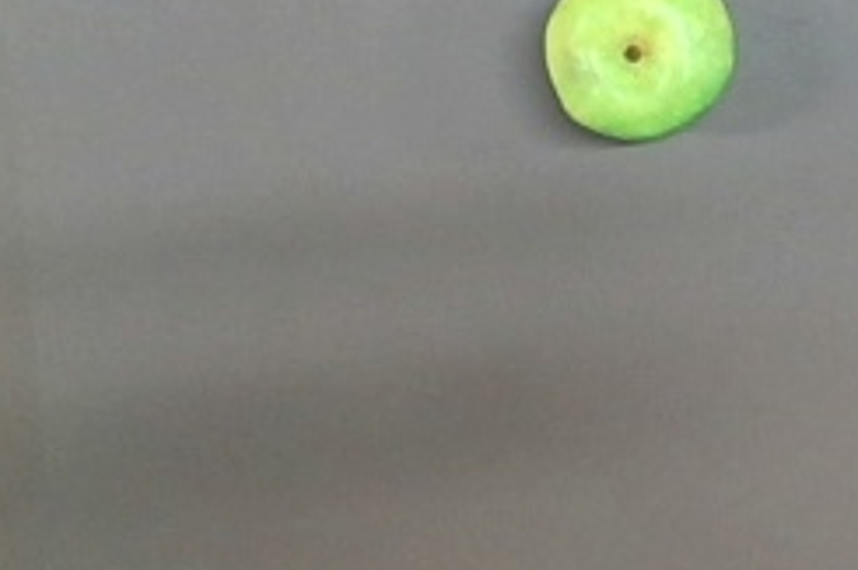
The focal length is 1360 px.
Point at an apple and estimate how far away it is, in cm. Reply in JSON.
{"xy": [639, 43], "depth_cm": 55.2}
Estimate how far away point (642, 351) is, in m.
0.63
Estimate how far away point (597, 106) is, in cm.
56.1
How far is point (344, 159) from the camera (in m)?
0.62
